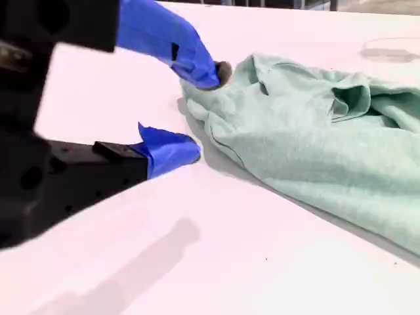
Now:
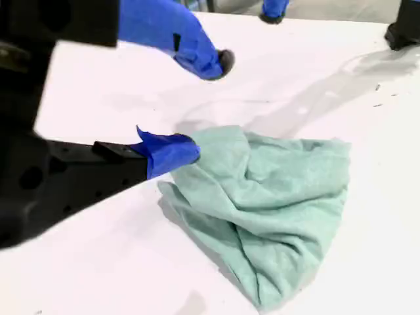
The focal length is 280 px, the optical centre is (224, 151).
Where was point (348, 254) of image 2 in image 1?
out of view
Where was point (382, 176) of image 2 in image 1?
out of view
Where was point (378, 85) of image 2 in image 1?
out of view
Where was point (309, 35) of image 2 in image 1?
[378, 32]
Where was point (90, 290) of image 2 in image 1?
[75, 223]
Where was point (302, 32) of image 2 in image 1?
[370, 30]
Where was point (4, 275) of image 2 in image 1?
out of view
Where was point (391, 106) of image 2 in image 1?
out of view
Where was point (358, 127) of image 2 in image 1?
out of view
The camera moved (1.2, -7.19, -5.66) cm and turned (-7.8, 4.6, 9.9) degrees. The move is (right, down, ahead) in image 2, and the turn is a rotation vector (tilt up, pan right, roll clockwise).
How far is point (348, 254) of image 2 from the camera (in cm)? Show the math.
Match in image 1: out of view, so can't triangulate
Estimated depth ≈ 19.0 cm
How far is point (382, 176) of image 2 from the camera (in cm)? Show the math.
Match in image 1: out of view, so can't triangulate
Estimated depth ≈ 23.1 cm
